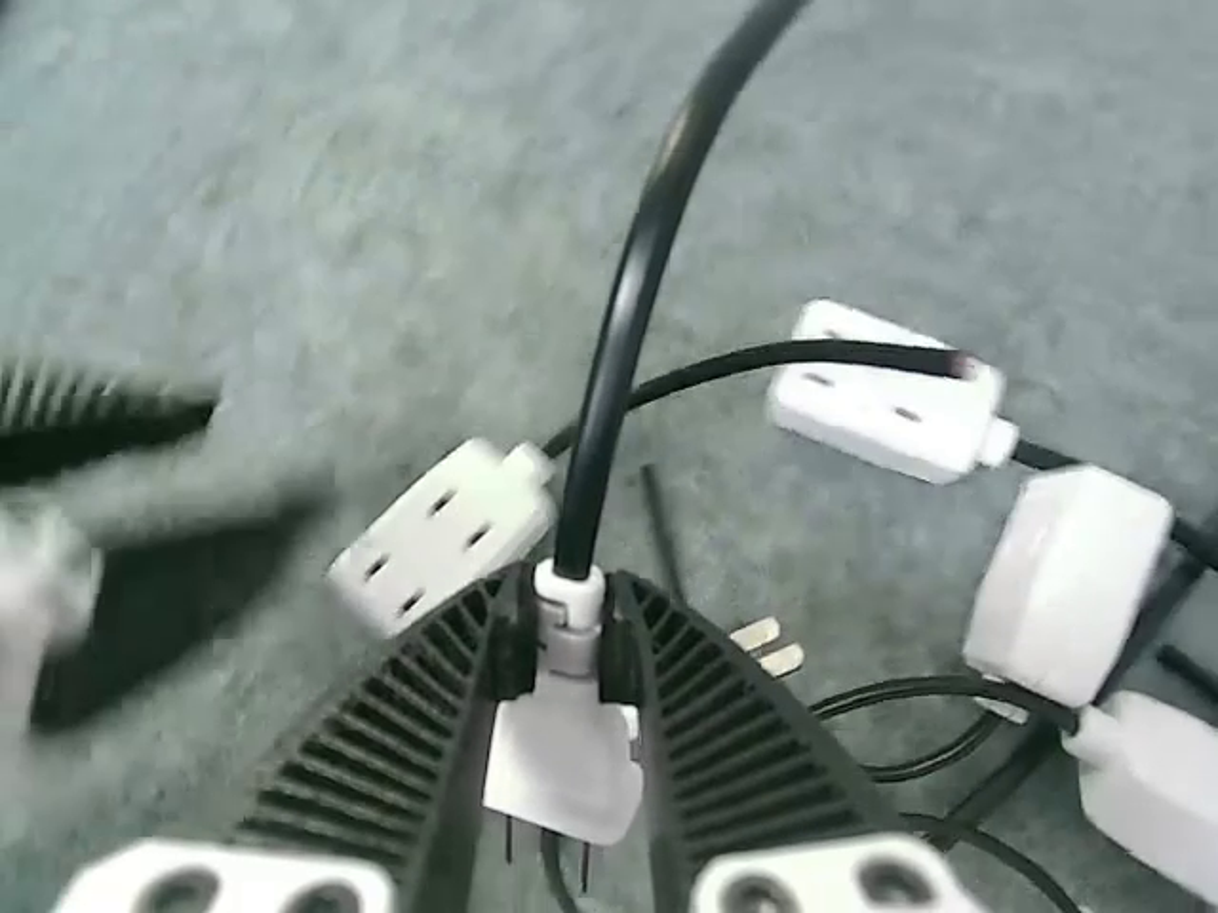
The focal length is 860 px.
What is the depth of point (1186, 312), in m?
0.222
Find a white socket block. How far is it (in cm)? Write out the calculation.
Location: (448, 535)
Endpoints: (358, 613), (543, 455)
Span in the image = sqrt((543 - 358)^2 + (613 - 455)^2) = 243 px
Real span: about 5.7 cm
Distance = focal length * real span / span in the image = 860 * 5.7 / 243 = 20.2 cm
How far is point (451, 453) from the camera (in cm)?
20.5
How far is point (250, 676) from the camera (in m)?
0.210
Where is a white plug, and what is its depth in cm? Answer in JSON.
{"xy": [556, 763], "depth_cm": 13.7}
